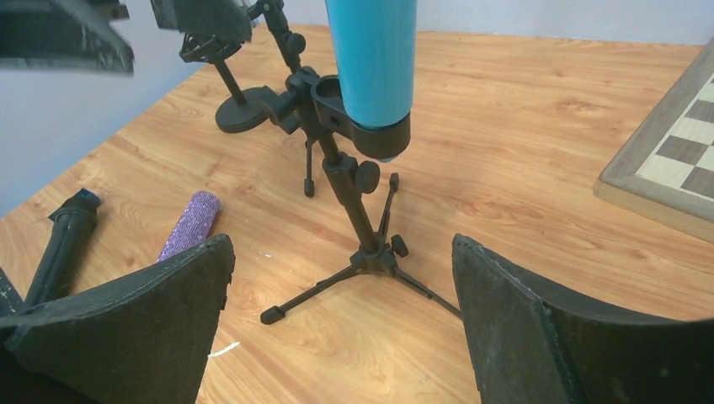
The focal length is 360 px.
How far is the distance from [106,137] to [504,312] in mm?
853

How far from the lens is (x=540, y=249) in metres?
0.33

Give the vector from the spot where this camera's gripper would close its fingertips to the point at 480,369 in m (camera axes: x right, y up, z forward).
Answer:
(0.046, -0.035, -0.036)

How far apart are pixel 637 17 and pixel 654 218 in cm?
30.8

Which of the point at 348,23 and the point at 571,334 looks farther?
the point at 348,23

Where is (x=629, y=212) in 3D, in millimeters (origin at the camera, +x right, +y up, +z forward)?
(254, -12, 329)

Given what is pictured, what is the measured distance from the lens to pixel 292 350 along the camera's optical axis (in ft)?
1.08

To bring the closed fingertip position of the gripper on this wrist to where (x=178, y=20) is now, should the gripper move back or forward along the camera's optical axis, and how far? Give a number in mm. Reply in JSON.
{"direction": "forward", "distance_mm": 85}

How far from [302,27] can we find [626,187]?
717 mm

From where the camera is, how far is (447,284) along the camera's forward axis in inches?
13.04

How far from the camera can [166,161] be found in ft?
1.95

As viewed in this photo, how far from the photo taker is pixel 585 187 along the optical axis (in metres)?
0.36

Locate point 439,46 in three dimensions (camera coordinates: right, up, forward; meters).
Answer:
(0.145, 0.257, 0.604)

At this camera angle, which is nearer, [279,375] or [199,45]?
[279,375]

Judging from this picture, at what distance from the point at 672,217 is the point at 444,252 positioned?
0.19 m

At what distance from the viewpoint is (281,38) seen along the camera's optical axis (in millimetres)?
402

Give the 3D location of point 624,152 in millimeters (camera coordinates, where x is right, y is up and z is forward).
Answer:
(260, 45, 343)

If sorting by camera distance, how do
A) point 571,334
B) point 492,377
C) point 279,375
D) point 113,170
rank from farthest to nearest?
1. point 113,170
2. point 279,375
3. point 492,377
4. point 571,334

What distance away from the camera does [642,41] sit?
18.74 inches

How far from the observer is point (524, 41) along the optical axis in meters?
0.55

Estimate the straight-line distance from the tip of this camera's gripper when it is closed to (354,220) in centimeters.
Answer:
13.3

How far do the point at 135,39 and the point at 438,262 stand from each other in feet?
2.45

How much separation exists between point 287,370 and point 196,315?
0.764 ft

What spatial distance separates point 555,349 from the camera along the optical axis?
7.0 centimetres

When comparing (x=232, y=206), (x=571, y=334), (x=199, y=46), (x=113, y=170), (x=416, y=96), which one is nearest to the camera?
(x=571, y=334)

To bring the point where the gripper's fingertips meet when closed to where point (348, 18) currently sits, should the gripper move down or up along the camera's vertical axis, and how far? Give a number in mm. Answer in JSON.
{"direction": "up", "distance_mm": 79}

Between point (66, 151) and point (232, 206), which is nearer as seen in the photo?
point (232, 206)
